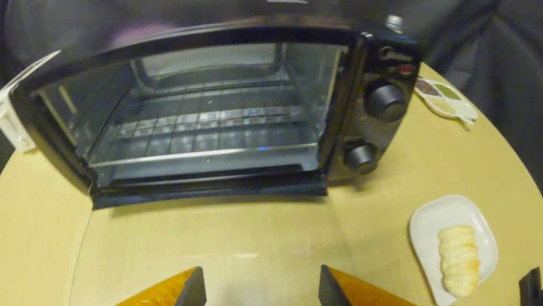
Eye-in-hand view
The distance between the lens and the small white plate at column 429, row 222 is 0.247 meters.
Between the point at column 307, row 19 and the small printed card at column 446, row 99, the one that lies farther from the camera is the small printed card at column 446, row 99.
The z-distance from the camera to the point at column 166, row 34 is 0.137 meters.
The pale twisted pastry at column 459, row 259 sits 0.188 meters from the camera.
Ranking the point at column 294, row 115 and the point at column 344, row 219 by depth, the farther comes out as the point at column 294, row 115.
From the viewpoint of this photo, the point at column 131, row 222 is 0.250 meters away.
